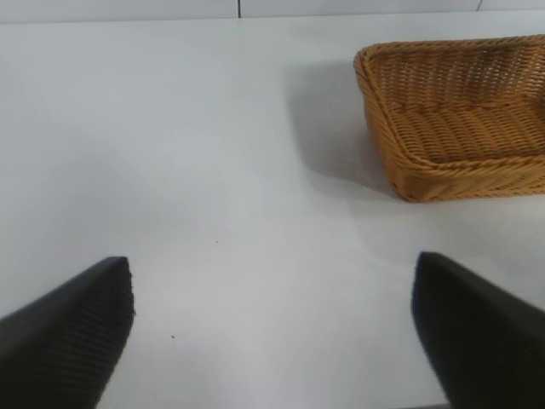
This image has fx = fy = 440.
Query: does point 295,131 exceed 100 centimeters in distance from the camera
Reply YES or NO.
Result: NO
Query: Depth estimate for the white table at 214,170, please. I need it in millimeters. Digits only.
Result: 480
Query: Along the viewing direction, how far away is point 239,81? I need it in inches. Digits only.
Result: 22.7
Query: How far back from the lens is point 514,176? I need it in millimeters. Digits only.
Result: 406
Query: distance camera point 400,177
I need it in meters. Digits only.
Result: 0.434
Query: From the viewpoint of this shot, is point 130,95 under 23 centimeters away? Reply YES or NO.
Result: NO
